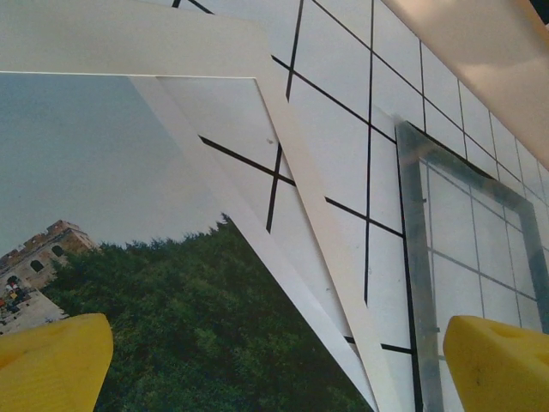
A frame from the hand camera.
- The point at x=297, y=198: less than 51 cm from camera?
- yes
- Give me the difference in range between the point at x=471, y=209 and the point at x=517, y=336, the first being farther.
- Around 34 cm deeper.
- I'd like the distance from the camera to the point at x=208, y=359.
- About 18 cm from the camera.
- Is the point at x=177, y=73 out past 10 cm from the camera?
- yes
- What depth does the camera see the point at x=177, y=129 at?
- 20 cm, roughly.
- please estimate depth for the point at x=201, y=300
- It's roughly 18 cm from the lens.
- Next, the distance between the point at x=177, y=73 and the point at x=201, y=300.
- Roughly 14 cm in a straight line.
